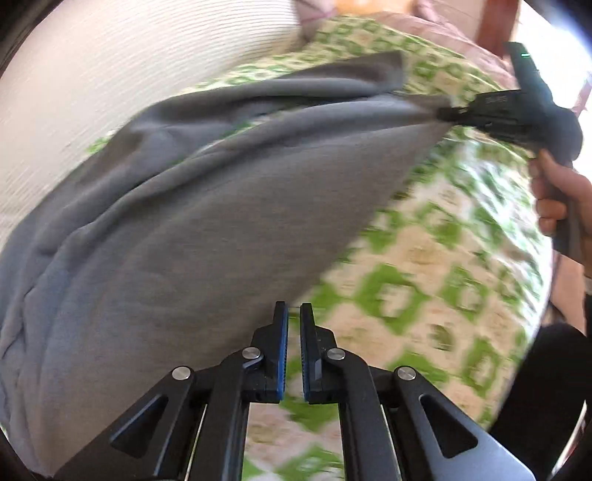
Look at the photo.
Let me know the depth of the spot at pixel [158, 306]. Answer in a sentence.
Answer:
That's 123 mm.
The spot at pixel [382, 302] and the spot at pixel [123, 164]: which one is nearer to the camera? Tell me briefly.
Answer:
the spot at pixel [382, 302]
Pick the farther one: the spot at pixel [429, 149] or the spot at pixel [271, 338]. Answer in a sentence.
Answer:
The spot at pixel [429, 149] is further.
What's the depth of the spot at pixel [287, 164] in this frame? Tell me briefly.
Answer:
Looks like 164 mm.
